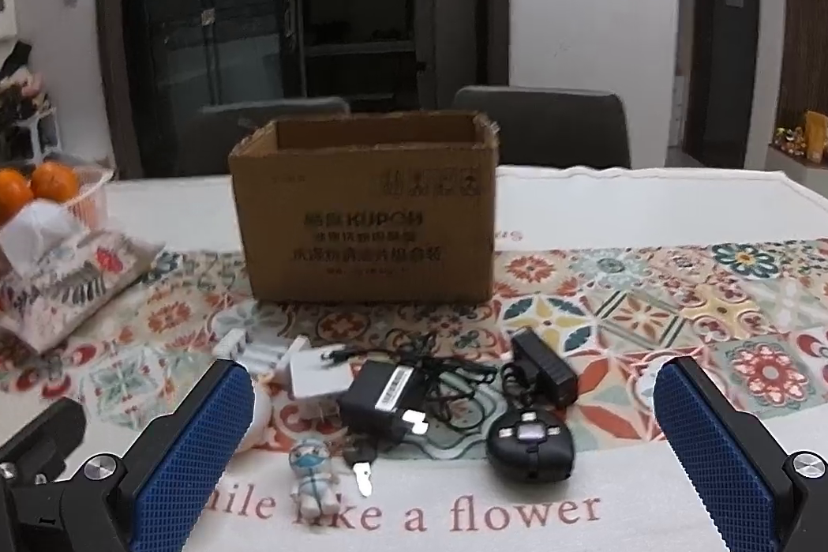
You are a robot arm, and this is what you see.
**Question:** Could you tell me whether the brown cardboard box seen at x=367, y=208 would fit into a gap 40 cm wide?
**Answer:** Yes.

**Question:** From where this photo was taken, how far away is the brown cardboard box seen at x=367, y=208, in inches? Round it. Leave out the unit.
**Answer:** 16

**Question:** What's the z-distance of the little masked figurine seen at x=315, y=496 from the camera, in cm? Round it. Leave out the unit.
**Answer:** 24

